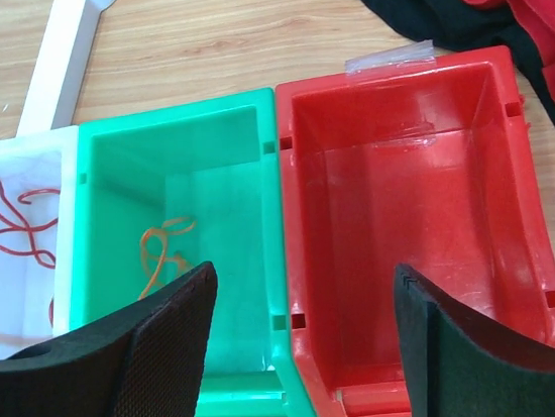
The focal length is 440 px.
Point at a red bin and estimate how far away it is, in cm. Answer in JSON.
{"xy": [411, 185], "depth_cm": 28.4}
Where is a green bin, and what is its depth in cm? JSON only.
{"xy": [180, 161], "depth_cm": 29.4}
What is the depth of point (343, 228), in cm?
28.7
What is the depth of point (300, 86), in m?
0.229
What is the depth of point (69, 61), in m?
0.345
